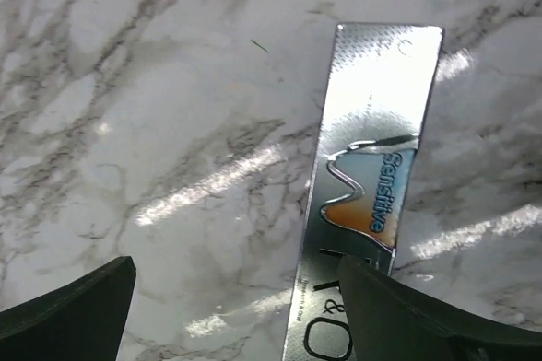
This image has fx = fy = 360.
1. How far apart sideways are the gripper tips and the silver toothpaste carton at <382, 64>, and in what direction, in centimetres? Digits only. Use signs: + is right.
+6.9
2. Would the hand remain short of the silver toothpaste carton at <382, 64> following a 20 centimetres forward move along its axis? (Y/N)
N.
